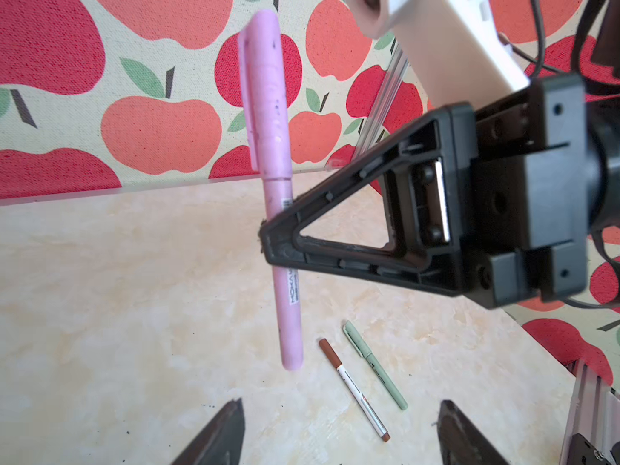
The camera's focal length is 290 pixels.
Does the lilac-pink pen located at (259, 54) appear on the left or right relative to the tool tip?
left
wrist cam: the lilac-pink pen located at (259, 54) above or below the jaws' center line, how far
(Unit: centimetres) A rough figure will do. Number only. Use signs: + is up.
+10
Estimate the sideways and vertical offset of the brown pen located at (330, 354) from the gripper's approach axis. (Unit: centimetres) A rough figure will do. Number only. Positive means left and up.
+1, -21
